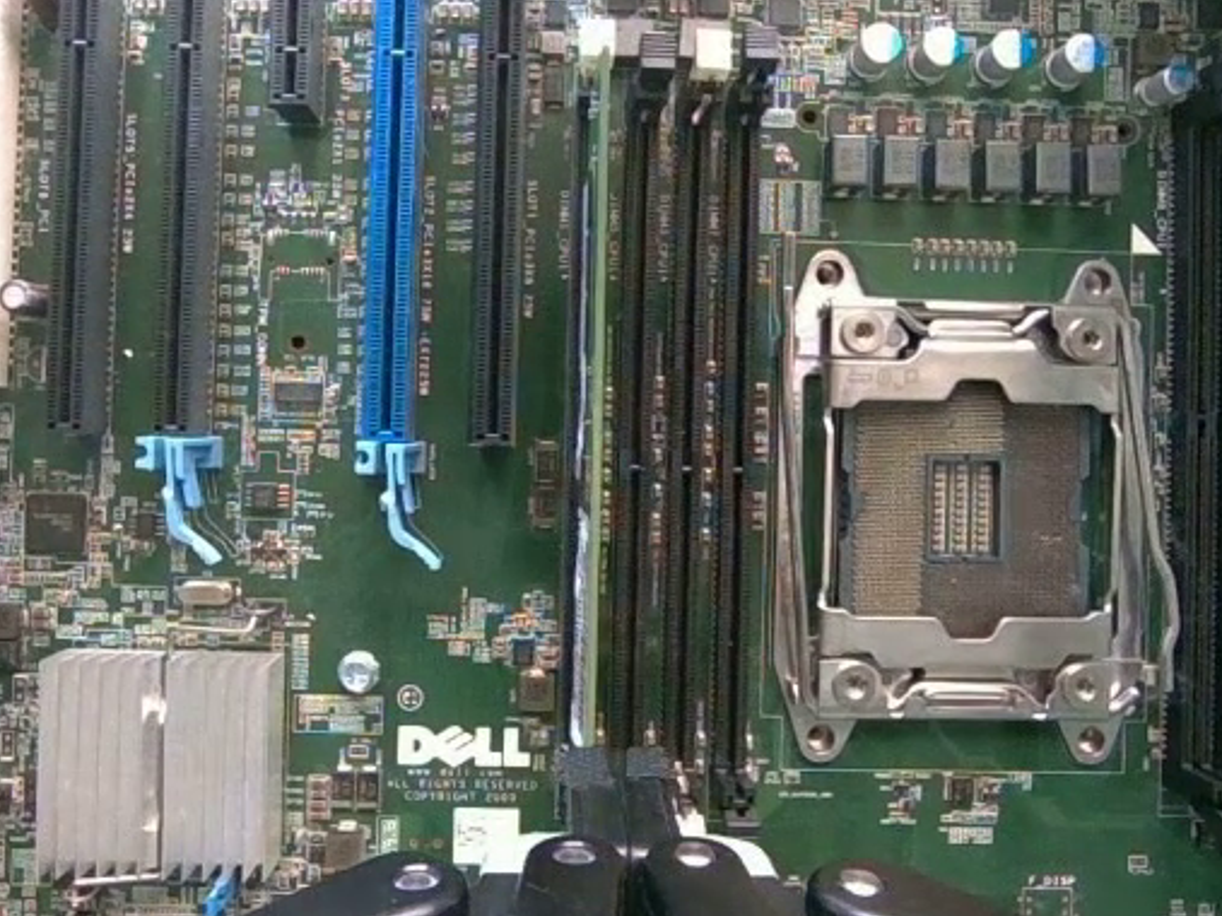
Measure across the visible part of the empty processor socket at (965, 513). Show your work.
True size ≈ 8.4 cm
Opposite edges: (957, 720), (975, 303)
Apparent size = √((975 − 957)² + (720 − 303)²) = 417 px
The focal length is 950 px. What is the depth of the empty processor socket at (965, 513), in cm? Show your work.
Depth = focal length × true size ÷ apparent size = 950 × 8.4 ÷ 417 = 19.1 cm
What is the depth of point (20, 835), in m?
0.188
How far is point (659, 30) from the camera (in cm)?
19.6
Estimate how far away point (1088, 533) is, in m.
0.194
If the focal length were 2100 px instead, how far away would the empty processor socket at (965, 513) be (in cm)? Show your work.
Depth = focal length × true size ÷ apparent size = 2100 × 8.4 ÷ 417 = 42.3 cm
